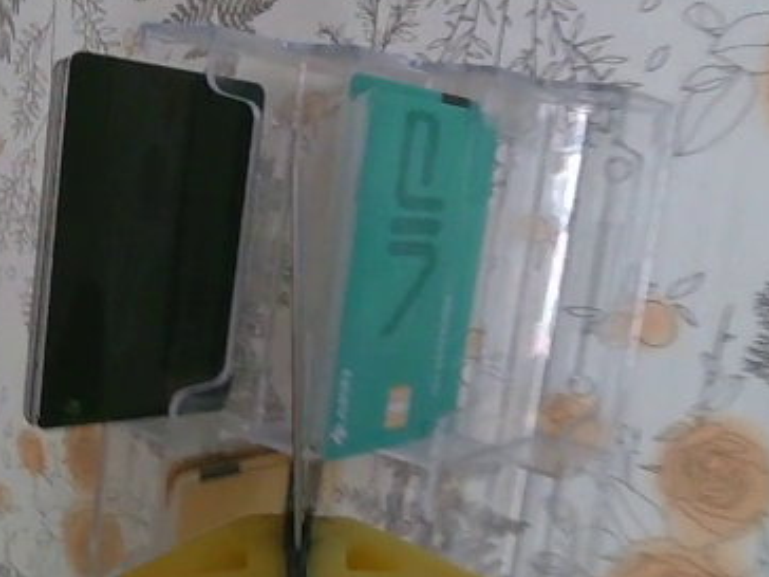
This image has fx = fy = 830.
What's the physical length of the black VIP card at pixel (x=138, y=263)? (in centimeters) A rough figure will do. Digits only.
8
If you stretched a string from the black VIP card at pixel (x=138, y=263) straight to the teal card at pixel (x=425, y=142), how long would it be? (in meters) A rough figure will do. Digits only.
0.08
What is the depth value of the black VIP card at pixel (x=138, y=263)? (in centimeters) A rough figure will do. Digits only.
20
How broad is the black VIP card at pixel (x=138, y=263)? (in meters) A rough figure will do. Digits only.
0.05
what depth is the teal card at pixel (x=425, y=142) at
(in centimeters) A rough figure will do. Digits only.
20
